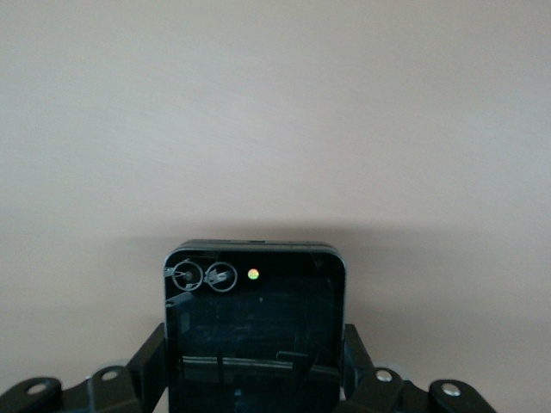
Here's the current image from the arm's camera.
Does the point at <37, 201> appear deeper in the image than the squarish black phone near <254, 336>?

yes

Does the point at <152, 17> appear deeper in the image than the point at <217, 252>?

yes

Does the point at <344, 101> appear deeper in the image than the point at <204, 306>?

yes

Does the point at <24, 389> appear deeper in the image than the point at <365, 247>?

no

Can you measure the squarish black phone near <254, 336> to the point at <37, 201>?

Straight line: 15.5 cm.

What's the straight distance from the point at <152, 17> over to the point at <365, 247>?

They're about 18.2 cm apart.

